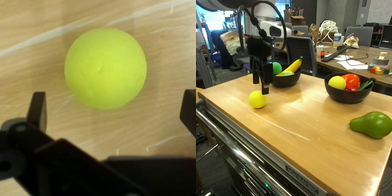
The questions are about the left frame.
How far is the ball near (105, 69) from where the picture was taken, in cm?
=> 16.3 cm.
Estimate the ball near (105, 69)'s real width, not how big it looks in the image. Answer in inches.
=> 2.3 in.
